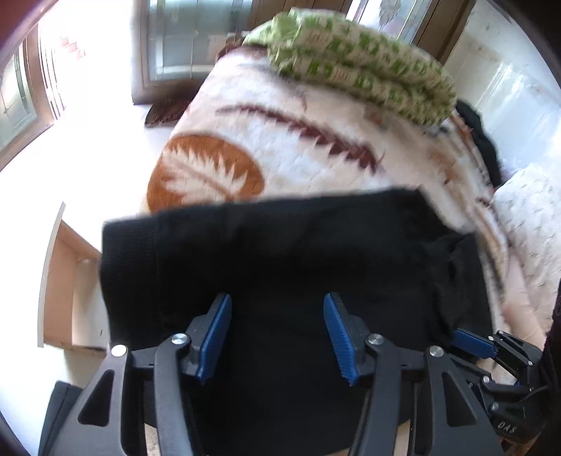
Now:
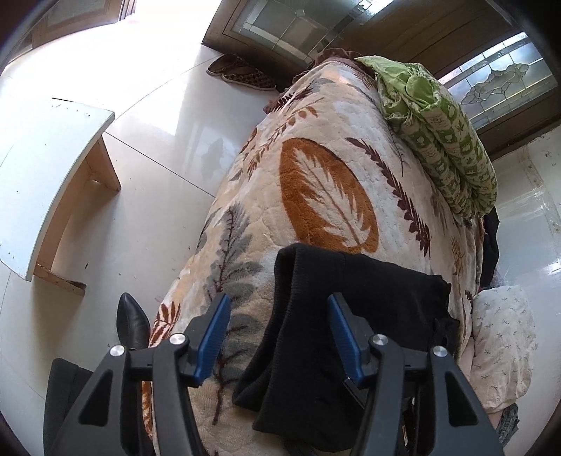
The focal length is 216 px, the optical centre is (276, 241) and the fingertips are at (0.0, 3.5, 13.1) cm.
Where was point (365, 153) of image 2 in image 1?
[240, 111]
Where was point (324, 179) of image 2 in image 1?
[184, 158]
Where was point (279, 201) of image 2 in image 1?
[145, 198]
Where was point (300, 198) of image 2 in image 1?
[160, 186]
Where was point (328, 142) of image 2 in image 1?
[194, 124]
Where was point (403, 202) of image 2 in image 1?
[310, 131]
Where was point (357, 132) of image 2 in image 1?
[231, 99]
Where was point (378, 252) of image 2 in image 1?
[266, 191]
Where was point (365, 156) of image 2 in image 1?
[240, 114]
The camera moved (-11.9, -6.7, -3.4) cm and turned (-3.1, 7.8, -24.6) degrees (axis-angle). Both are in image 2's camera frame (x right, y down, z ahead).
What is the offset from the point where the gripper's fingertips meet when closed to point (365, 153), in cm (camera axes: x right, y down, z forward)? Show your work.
Match in image 1: (240, 111)
Lens distortion: too large to triangulate
Depth by eye ≈ 25.3 cm
Right of the camera ≈ 11.8 cm
Down from the camera ≈ -11.7 cm
From the fingertips = (right, down, depth) − fingertips = (11.8, -11.7, 25.3) − (0.0, 3.5, 13.1) = (11.8, -15.2, 12.2) cm
If I closed now, would that point be between the fingertips? no
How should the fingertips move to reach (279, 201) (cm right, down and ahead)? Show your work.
Match in image 1: (145, 198)
Lens distortion: too large to triangulate
Depth by eye ≈ 18.6 cm
Right of the camera = (x − centre x) × depth / focal length = (279 − 276) × 18.6 / 216 = 0.3 cm
Down from the camera = (y − centre y) × depth / focal length = (201 − 241) × 18.6 / 216 = -3.4 cm
From the fingertips = (right, down, depth) − fingertips = (0.3, -3.4, 18.6) − (0.0, 3.5, 13.1) = (0.3, -6.9, 5.5) cm
If I closed now, would that point be between the fingertips? no
